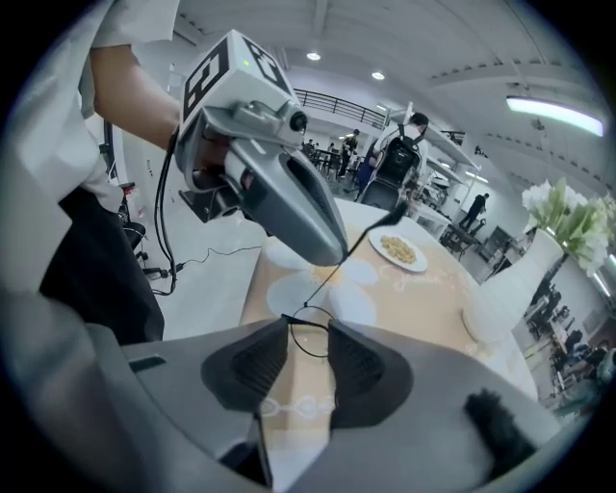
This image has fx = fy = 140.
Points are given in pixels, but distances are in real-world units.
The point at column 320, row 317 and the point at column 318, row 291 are 36 millimeters apart.
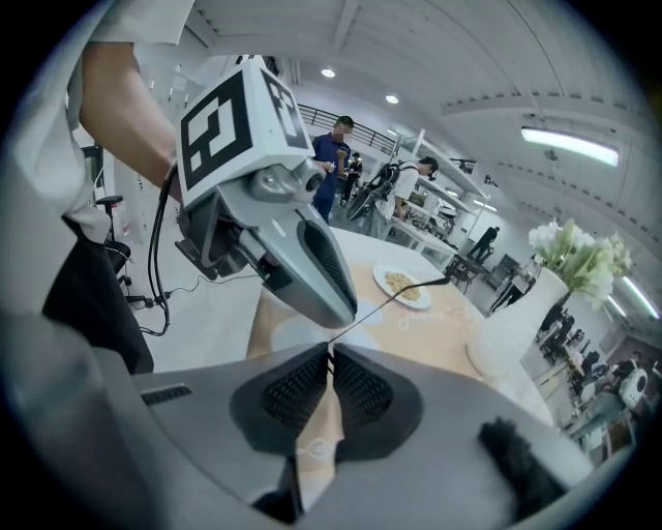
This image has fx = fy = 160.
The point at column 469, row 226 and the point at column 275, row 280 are 3656 millimeters apart.
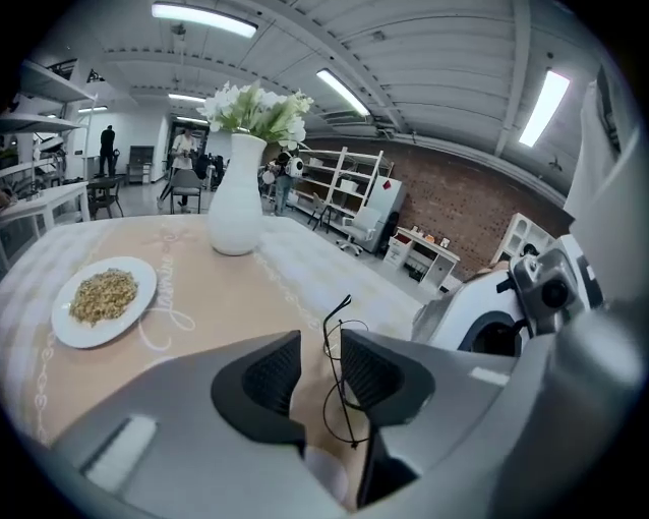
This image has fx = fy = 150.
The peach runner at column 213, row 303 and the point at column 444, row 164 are 3829 millimeters apart.
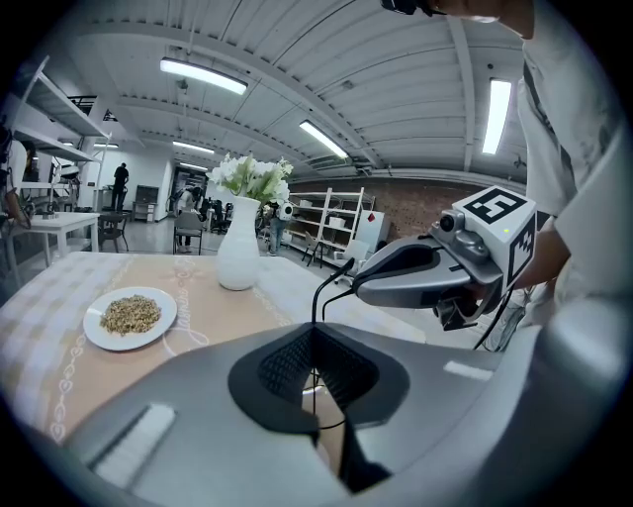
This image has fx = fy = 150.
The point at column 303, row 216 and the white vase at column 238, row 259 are 4699 millimeters apart.
